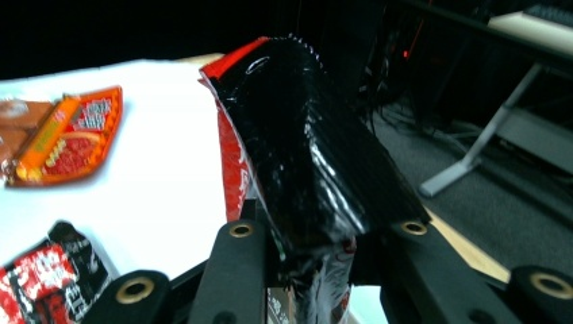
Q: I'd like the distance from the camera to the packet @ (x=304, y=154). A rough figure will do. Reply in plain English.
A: The camera sees the packet @ (x=304, y=154) at a depth of 3 inches.
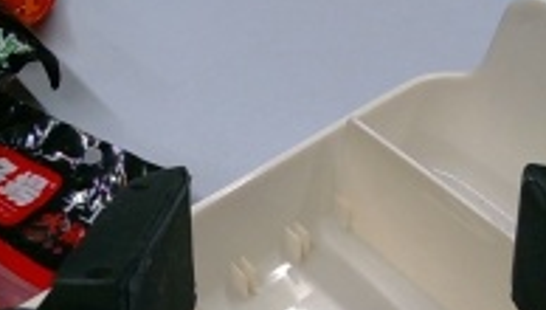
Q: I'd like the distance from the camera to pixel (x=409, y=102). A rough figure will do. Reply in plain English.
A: The camera sees pixel (x=409, y=102) at a depth of 9 inches.
